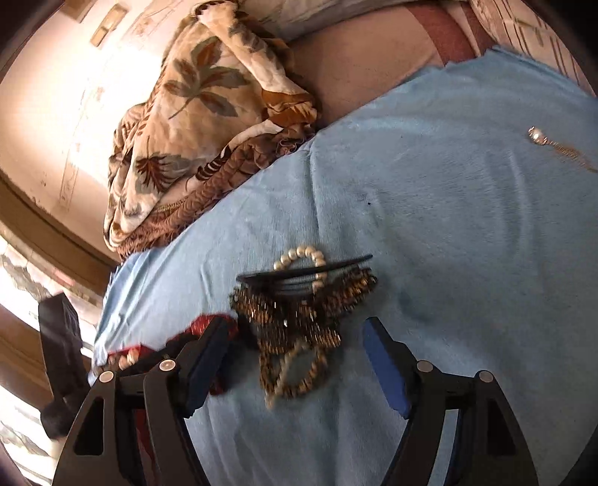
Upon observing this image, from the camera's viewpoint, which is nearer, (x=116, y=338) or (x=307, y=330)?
(x=307, y=330)

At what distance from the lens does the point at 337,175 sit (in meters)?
0.23

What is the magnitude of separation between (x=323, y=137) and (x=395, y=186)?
17.8 centimetres

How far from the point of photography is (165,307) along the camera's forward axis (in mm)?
331

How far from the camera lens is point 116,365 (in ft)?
0.88

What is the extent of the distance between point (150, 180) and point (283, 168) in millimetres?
259

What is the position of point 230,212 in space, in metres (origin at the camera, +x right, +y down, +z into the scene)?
(-0.102, -0.071, 0.346)

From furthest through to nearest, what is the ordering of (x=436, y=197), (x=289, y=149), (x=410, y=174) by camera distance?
(x=289, y=149) > (x=410, y=174) > (x=436, y=197)

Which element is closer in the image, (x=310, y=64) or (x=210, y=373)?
(x=210, y=373)

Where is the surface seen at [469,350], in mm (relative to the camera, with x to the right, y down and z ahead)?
(93, 49, 89)

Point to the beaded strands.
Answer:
(299,355)

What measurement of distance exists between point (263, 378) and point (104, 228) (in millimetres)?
826

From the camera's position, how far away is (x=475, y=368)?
8.2 centimetres

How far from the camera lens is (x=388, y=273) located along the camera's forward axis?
0.14 m

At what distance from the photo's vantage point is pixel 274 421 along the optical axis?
13.7 cm

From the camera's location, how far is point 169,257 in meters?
0.43

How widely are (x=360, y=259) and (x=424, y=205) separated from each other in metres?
0.07

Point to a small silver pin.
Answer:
[538,137]

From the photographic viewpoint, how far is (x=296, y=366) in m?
0.15
